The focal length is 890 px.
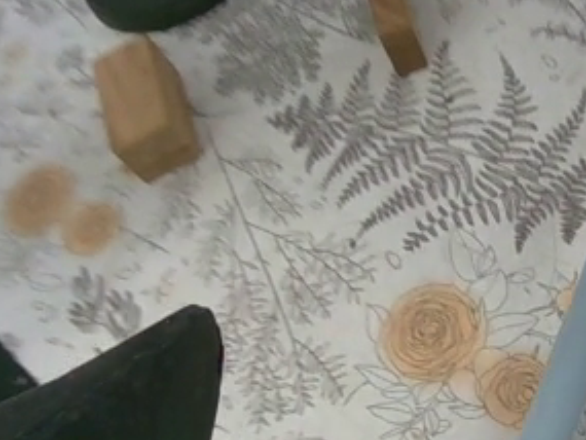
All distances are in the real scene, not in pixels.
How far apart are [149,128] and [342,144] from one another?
0.273 ft

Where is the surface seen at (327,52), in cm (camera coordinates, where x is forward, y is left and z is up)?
(42.2, -1.8, 7.9)

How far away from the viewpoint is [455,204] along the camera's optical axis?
1.155 feet

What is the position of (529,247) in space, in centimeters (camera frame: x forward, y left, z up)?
(32.9, -9.0, -1.1)

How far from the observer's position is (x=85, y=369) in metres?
0.119

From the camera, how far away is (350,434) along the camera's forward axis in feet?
1.061

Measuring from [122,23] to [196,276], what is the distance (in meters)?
0.163

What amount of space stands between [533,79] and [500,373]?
5.14 inches

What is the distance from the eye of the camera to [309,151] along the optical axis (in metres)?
0.396

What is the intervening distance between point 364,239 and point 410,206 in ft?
0.074

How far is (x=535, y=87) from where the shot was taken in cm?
36.4

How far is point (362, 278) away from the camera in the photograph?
0.353 meters

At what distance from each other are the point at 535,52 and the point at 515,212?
8.0 centimetres

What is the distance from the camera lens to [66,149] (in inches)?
18.10

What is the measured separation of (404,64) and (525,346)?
14.2cm

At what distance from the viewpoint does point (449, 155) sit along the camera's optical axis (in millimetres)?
365

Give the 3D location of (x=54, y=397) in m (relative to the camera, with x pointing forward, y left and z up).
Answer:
(0.107, 0.026, -0.020)

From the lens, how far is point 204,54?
0.454m
